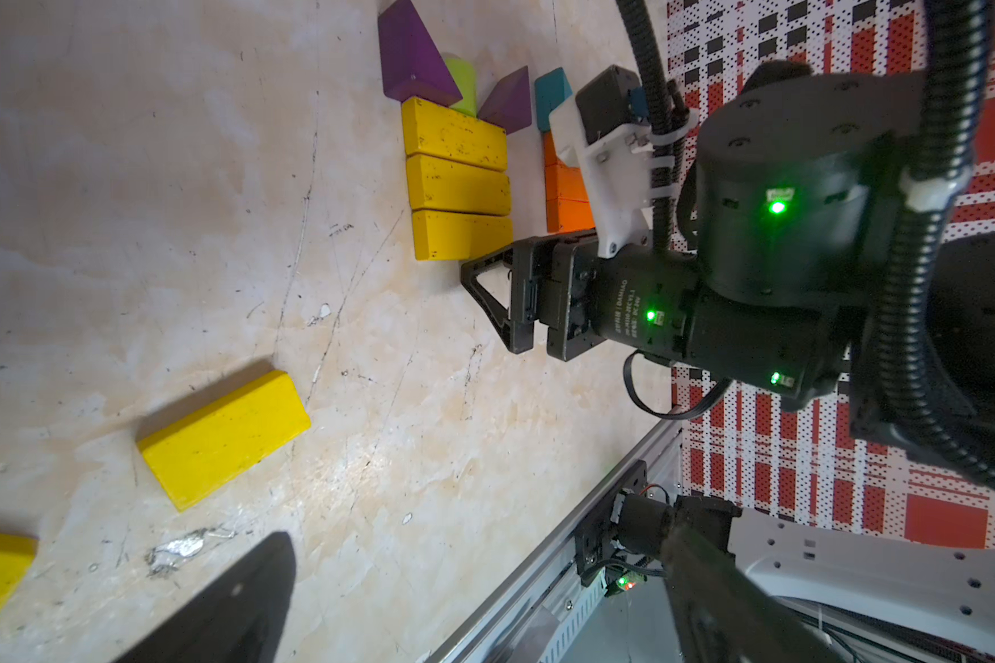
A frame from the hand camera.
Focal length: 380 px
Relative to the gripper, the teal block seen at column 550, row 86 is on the right.
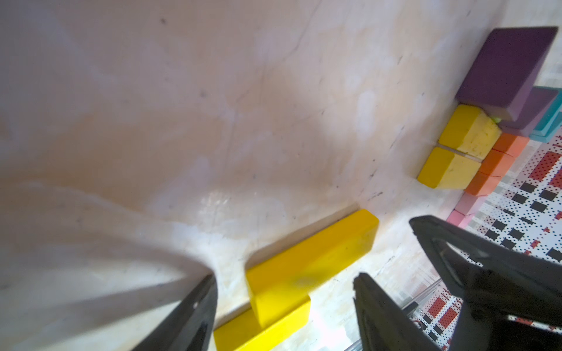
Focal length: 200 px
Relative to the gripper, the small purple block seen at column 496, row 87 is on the right.
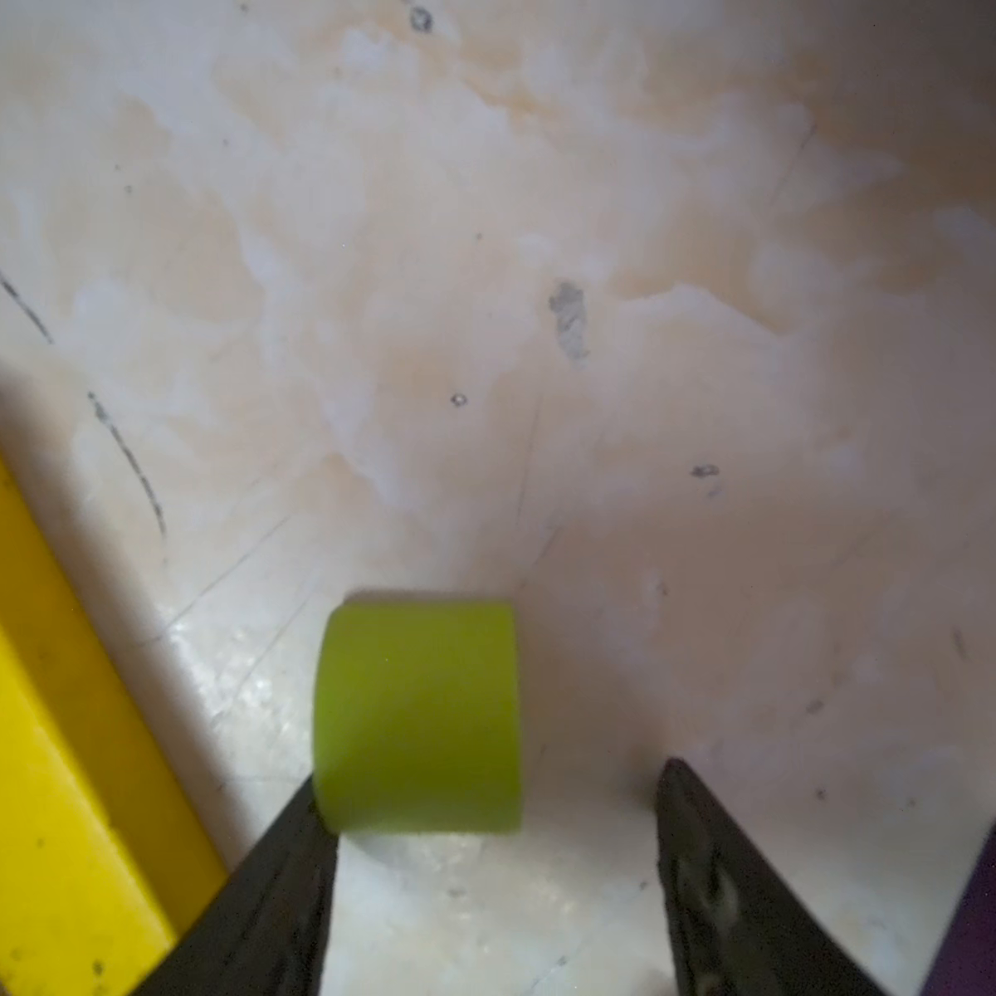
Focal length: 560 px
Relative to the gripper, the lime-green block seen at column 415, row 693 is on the left.
